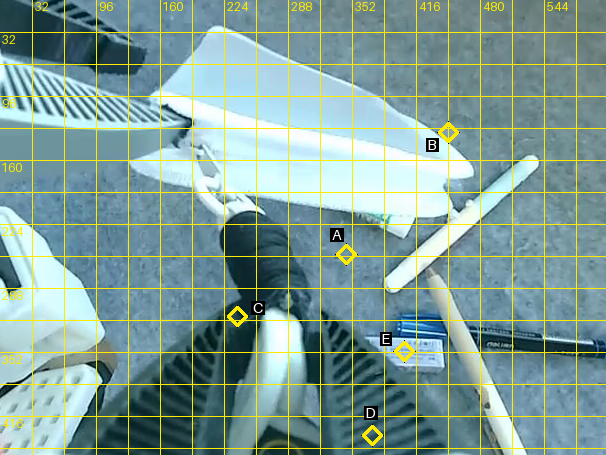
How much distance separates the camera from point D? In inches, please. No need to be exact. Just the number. 3
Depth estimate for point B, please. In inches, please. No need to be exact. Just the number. 14
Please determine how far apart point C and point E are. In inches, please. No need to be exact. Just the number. 7
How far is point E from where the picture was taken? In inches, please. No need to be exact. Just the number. 11
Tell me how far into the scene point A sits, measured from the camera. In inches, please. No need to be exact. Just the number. 12
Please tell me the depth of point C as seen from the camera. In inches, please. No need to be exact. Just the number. 5
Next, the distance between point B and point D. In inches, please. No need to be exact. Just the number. 12
